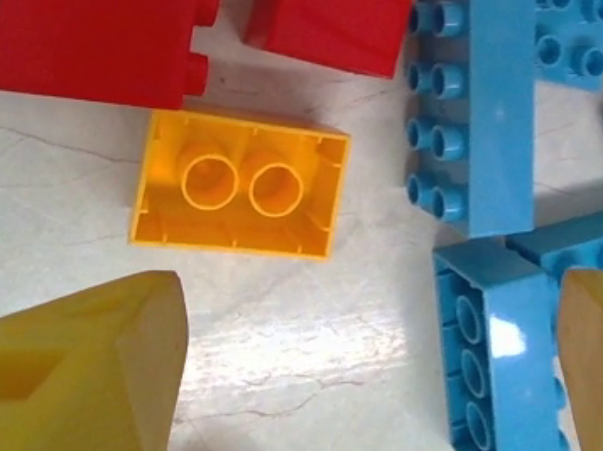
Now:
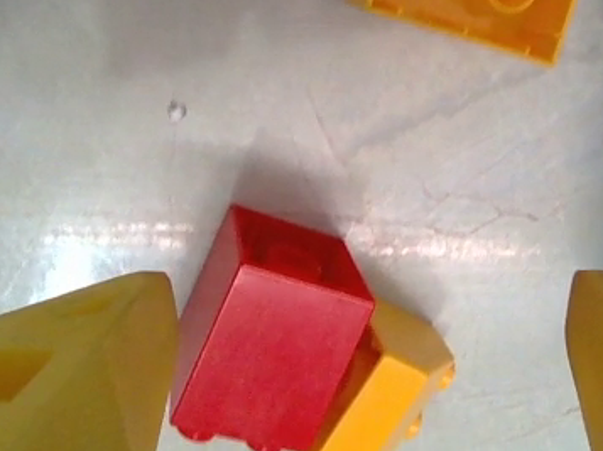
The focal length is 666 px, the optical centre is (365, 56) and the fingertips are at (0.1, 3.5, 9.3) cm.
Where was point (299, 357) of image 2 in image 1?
out of view
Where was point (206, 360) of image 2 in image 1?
out of view
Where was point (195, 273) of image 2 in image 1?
out of view
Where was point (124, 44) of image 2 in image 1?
out of view
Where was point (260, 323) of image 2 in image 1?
out of view
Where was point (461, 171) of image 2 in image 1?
[277, 352]
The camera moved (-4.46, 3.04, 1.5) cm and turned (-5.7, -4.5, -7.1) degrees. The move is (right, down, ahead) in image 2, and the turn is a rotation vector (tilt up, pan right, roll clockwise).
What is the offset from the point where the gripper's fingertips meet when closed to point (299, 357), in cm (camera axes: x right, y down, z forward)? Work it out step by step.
Match in image 1: out of view, so can't triangulate
Estimated depth ~ 14.0 cm
Right of the camera = (x - centre x) * depth / focal length = (299 - 365) * 14.0 / 666 = -1.4 cm
Down from the camera = (y - centre y) * depth / focal length = (357 - 56) * 14.0 / 666 = 6.3 cm
Offset = (right, down, depth) - fingertips = (-1.4, 6.3, 14.0) - (0.1, 3.5, 9.3) = (-1.5, 2.8, 4.7) cm
Would the fingertips close on that exact spot? no
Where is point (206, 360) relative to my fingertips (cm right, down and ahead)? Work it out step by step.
Match in image 1: out of view, so can't triangulate
Estimated depth ~ 13.5 cm
Right of the camera = (x - centre x) * depth / focal length = (206 - 365) * 13.5 / 666 = -3.2 cm
Down from the camera = (y - centre y) * depth / focal length = (360 - 56) * 13.5 / 666 = 6.2 cm
Offset = (right, down, depth) - fingertips = (-3.2, 6.2, 13.5) - (0.1, 3.5, 9.3) = (-3.3, 2.7, 4.2) cm
Would the fingertips close on that exact spot? no
